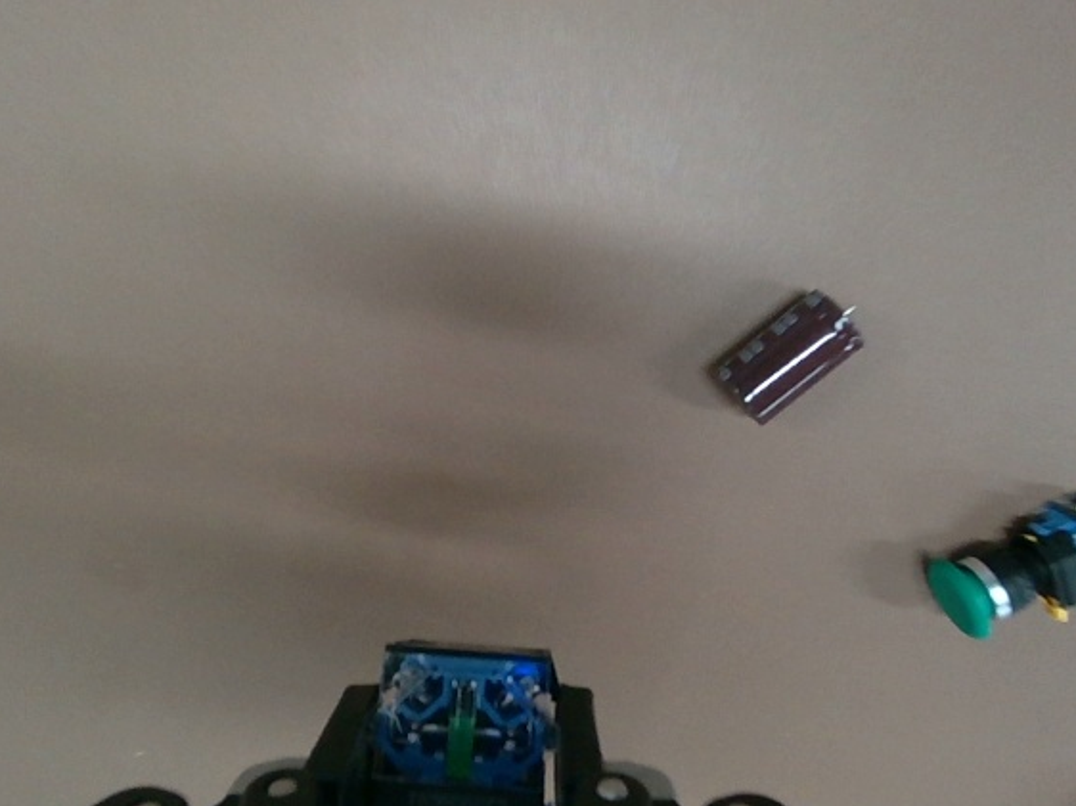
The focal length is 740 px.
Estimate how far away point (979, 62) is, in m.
0.27
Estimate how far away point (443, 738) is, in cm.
13.7
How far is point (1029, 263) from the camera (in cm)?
29.8
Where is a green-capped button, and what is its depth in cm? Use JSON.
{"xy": [1023, 567], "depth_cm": 32.2}
